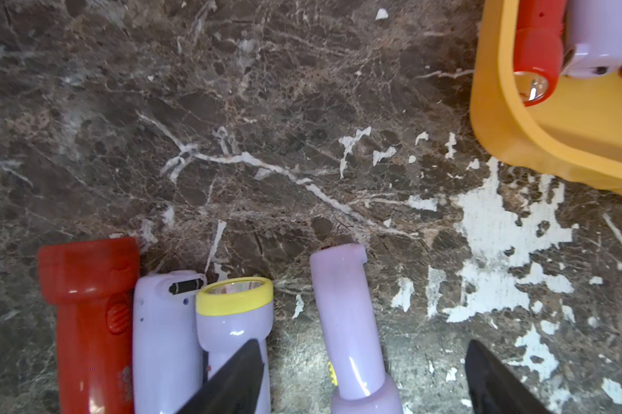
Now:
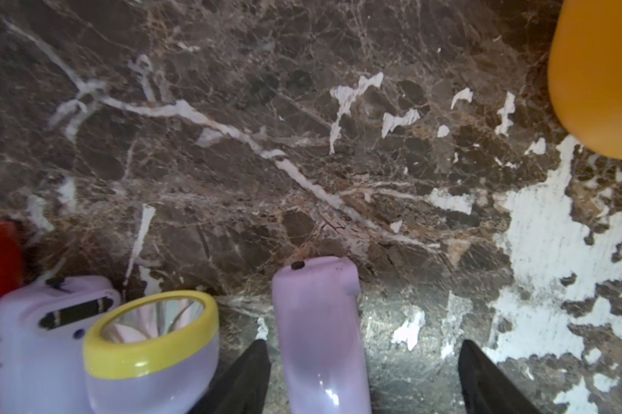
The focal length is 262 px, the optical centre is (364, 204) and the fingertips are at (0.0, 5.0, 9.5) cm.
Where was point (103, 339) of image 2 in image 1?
[210, 293]
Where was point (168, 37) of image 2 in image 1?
[237, 115]
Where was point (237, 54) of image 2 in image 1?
[280, 122]
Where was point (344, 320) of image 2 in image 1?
[360, 283]
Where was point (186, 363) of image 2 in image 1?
[259, 311]
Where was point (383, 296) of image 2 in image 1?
[383, 272]
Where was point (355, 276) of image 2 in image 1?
[364, 252]
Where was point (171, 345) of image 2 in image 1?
[251, 296]
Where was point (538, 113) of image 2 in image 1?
[471, 144]
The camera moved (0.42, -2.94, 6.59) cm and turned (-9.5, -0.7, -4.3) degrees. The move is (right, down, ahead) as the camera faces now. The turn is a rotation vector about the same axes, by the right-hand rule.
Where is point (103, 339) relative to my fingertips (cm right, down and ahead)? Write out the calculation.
Match in image 1: (210, 293)
Lens distortion: small
With the camera's turn undone = (210, 293) rotated by (9.5, 0.7, 4.3) degrees = (216, 235)
Disparity in x = 216 - 103 = 113 px
Pixels from centre = 216 - 364 = -148 px
Depth = (focal length * move right - pixels from centre * move ahead) / disparity = (262 * 0.42 - (-148) * 6.59) / 113 = (110.04 - (-975.32)) / 113 = 1085.36 / 113 = 9.6 cm
Right of the camera ≈ -9.6 cm
Down from the camera ≈ 4.7 cm
From the fingertips = (right, down, depth) - fingertips = (-9.6, 4.7, 9.6) - (0.0, 5.0, 9.5) = (-9.6, -0.3, 0.1) cm
Would closing now pinch that exact spot? no
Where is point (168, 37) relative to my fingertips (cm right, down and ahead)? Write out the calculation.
Match in image 1: (237, 115)
Lens distortion: small
With the camera's turn undone = (237, 115) rotated by (9.5, 0.7, 4.3) degrees = (240, 54)
Disparity in x = 240 - 168 = 72 px
Pixels from centre = 240 - 364 = -124 px
Depth = (focal length * move right - pixels from centre * move ahead) / disparity = (262 * 0.42 - (-124) * 6.59) / 72 = (110.04 - (-817.16)) / 72 = 927.2 / 72 = 12.9 cm
Right of the camera ≈ -9.6 cm
Down from the camera ≈ -7.7 cm
From the fingertips = (right, down, depth) - fingertips = (-9.6, -7.7, 12.9) - (0.0, 5.0, 9.5) = (-9.6, -12.7, 3.4) cm
Would closing now pinch that exact spot? no
